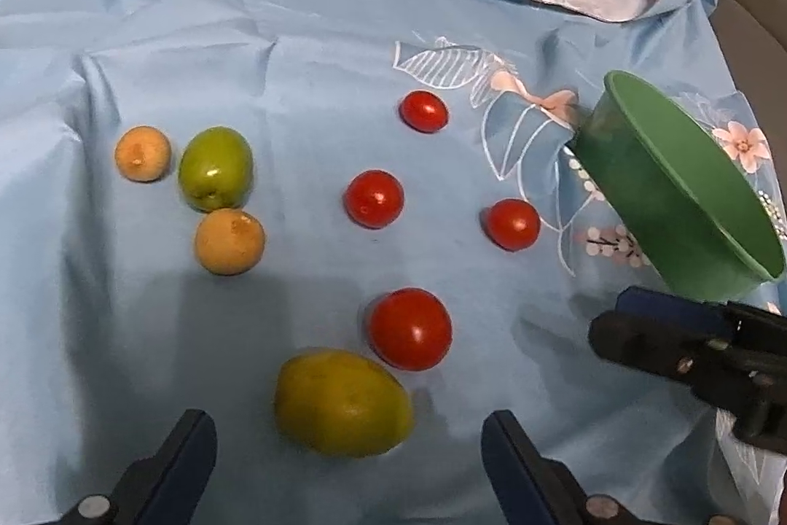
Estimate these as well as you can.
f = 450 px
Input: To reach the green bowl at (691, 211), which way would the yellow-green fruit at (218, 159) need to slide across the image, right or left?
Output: right
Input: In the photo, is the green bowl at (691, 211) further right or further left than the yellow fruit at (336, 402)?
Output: right
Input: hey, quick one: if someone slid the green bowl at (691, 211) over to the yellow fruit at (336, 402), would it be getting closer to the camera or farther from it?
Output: closer
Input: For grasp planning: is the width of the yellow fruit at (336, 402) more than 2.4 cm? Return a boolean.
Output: true
